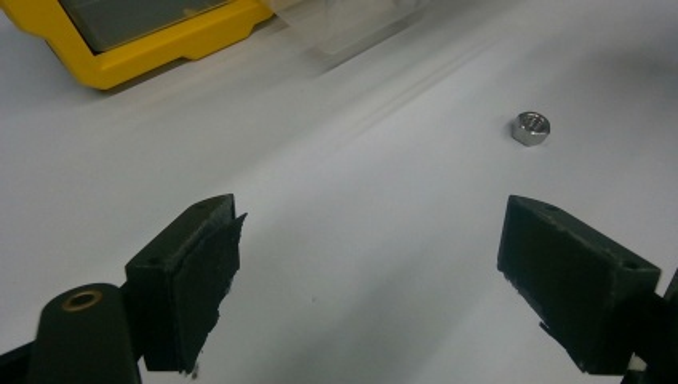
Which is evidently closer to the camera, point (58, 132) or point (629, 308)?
point (629, 308)

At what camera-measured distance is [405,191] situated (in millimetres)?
220

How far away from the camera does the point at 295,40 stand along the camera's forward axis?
294 millimetres

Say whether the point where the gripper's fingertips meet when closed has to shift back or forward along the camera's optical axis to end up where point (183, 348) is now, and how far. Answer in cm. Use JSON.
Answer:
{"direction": "back", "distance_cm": 4.6}

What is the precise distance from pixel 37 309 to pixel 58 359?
0.173 meters

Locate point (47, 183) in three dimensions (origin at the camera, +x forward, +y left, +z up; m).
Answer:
(0.214, 0.182, 0.006)

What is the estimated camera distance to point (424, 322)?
0.587 feet

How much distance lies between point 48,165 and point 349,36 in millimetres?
230

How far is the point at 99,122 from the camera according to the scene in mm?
240

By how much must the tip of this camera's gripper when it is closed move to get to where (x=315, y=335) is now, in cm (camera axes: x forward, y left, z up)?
(6.1, 2.1, -6.4)

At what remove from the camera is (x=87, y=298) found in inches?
2.52

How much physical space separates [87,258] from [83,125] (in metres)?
0.103

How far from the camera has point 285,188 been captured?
21.8cm

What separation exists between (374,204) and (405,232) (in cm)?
2.6

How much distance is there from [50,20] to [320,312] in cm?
23.4

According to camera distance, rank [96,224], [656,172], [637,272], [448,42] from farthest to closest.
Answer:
[448,42]
[656,172]
[96,224]
[637,272]

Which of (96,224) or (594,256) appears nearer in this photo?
(594,256)

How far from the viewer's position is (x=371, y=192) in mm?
219

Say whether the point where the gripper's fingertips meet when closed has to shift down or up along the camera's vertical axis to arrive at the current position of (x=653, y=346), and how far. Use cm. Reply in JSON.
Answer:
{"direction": "down", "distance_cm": 2.1}

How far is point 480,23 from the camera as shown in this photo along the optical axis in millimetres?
317

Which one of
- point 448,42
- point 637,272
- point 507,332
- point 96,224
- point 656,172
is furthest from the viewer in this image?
point 448,42

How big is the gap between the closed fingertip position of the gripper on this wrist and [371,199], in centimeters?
10.3

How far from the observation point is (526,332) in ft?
0.585

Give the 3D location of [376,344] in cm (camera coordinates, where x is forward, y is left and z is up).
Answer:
(17.3, -1.9, -7.6)

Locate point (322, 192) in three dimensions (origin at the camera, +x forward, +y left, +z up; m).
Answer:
(0.217, 0.011, 0.000)

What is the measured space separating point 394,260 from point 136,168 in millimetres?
172

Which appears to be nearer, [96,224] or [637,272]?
[637,272]
